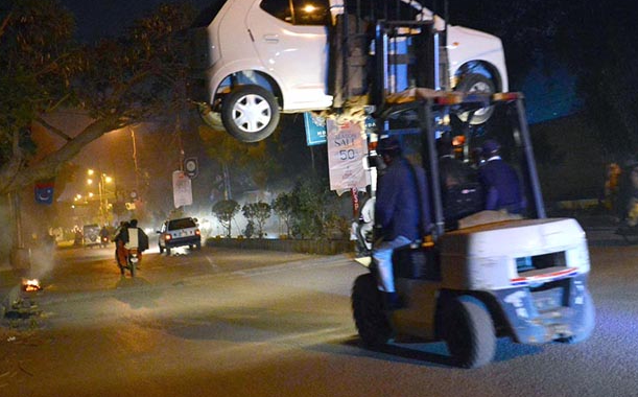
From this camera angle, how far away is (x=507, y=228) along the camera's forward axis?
680cm

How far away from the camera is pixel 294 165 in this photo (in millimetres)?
43631

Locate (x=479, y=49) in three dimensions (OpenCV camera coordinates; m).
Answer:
(2.71, -2.51, 13.09)

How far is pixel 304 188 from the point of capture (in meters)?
26.5

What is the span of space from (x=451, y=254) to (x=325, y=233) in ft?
62.4

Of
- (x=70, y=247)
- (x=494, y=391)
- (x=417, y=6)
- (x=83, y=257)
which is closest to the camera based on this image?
(x=494, y=391)

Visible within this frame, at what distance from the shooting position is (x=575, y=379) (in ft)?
21.2

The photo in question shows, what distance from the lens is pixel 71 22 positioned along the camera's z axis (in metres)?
21.9

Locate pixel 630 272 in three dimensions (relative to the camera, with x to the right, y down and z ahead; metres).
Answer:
(4.90, 1.16, 12.12)

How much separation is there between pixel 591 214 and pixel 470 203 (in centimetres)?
1895

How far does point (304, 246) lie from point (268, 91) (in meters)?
15.0

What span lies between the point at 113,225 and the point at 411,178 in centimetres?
6915

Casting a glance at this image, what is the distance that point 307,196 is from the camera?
26382 millimetres

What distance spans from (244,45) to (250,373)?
17.3 ft

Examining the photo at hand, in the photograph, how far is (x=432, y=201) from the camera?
751 cm

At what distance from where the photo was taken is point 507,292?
6.72 meters

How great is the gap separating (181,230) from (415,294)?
102 ft

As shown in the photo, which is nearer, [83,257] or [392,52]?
[392,52]

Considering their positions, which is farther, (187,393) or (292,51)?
(292,51)

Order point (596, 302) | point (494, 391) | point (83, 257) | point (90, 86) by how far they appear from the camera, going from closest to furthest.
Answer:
point (494, 391)
point (596, 302)
point (90, 86)
point (83, 257)

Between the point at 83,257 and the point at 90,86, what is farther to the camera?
the point at 83,257

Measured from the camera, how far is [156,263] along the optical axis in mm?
29607

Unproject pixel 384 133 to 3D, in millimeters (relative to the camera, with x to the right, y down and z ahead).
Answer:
(775, -768, 9183)
